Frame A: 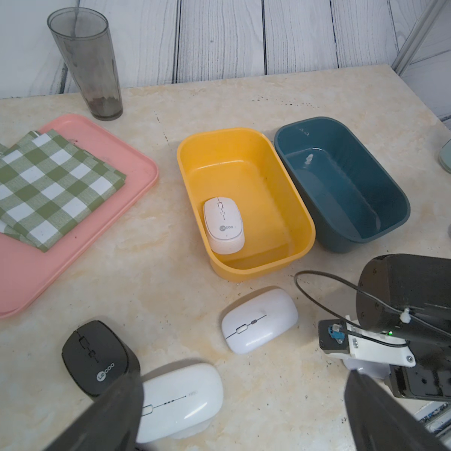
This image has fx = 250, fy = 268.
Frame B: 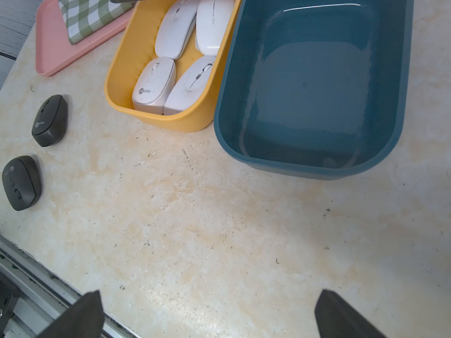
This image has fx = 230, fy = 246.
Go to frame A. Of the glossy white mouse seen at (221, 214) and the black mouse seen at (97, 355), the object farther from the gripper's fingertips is the glossy white mouse.
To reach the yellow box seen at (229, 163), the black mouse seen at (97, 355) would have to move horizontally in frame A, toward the right.
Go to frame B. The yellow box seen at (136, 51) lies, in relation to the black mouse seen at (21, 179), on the right side of it in the image.
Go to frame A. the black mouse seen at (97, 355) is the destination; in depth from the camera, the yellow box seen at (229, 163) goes closer
